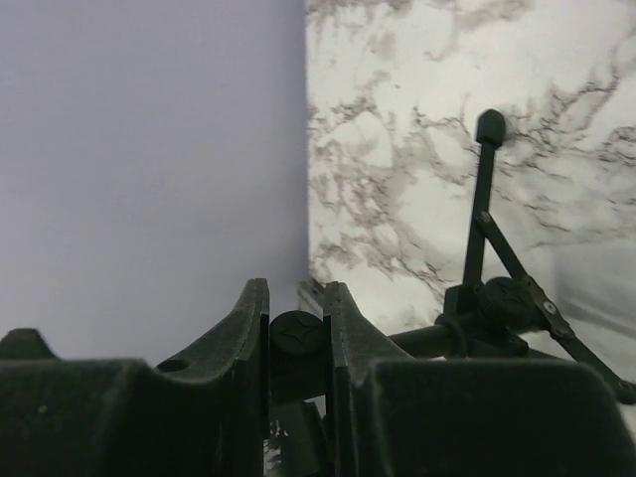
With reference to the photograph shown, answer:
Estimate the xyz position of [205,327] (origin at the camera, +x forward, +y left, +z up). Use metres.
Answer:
(0.593, 0.176, -0.132)

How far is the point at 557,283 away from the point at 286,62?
45.7cm

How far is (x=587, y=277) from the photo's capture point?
7.33 inches

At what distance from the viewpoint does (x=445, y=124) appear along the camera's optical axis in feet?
0.882

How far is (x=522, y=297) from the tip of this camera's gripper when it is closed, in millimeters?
95

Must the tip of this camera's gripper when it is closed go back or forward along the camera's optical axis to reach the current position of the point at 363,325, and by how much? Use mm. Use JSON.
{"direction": "back", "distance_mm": 52}

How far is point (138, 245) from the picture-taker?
0.526 meters

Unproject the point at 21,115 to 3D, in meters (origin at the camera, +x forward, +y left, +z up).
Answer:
(0.445, 0.346, 0.144)

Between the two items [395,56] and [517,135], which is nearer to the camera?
[517,135]

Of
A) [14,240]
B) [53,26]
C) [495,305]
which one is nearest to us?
[495,305]

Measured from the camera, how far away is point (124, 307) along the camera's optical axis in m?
0.540

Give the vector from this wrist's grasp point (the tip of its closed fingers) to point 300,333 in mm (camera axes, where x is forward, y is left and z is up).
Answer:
(-54, -1, -3)

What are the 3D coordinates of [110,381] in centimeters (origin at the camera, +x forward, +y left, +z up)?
(3.2, 1.8, -1.2)

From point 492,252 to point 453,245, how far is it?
36mm

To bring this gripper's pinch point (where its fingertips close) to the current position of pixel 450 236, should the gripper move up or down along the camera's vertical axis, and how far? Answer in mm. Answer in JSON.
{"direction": "up", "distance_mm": 23}

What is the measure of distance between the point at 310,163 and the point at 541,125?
1.158ft

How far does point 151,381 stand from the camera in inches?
1.30

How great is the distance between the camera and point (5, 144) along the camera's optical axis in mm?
447

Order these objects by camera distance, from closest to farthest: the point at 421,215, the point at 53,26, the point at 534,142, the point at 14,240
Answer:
the point at 534,142
the point at 421,215
the point at 53,26
the point at 14,240

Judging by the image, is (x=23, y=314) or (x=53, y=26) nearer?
(x=53, y=26)

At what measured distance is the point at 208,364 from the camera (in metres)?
0.073

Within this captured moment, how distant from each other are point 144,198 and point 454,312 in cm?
45.8

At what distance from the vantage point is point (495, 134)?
0.708 feet

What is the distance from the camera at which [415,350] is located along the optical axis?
0.163 m

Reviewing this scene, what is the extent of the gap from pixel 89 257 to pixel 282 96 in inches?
13.26

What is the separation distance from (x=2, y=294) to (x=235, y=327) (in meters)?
0.541

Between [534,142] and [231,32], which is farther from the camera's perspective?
[231,32]
